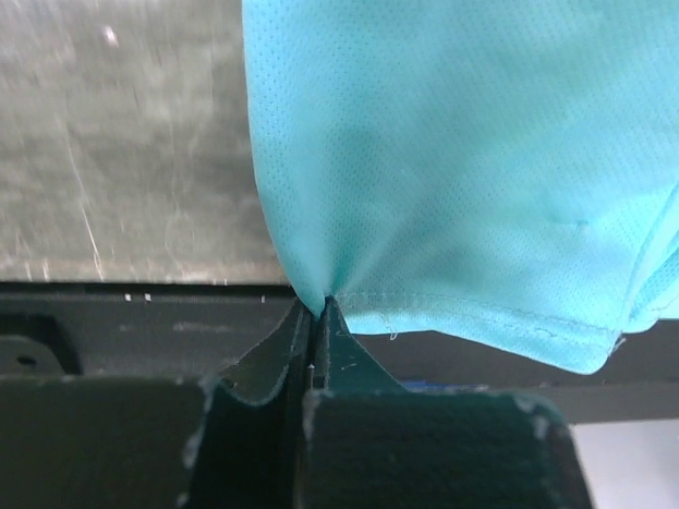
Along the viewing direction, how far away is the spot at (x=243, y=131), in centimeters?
11.2 centimeters
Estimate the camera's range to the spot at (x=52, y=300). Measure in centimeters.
14.7 centimeters
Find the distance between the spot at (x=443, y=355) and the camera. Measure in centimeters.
19.7 centimeters
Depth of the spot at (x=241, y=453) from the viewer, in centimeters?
4.6 centimeters
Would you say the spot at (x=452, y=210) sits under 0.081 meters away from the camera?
no
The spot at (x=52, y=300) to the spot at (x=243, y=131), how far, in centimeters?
9.6 centimeters
